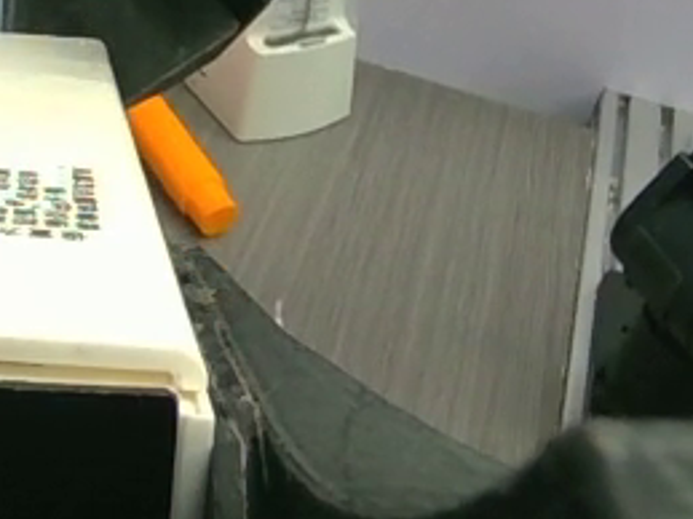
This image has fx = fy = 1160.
Prompt: What's the 3D distance the spot at pixel column 683, row 357 to the spot at pixel column 410, row 36, in cm? Round it.
Response: 38

Prompt: i need the depth for the spot at pixel column 638, row 319
I need it in cm. Round it.
Response: 64

Prompt: checking depth order, the spot at pixel column 207, row 175 or the spot at pixel column 432, row 458 nearer the camera?
Response: spot at pixel column 432, row 458

Prompt: Say whether the spot at pixel column 482, row 279 sits closer to the lens than the spot at pixel column 410, row 36 does.
Response: Yes.

Prompt: depth from camera for the spot at pixel column 683, row 357
I need it in cm. Round it.
Response: 61

Prompt: Give me the depth of the spot at pixel column 528, row 338. I need it in cm. Round it.
Response: 70

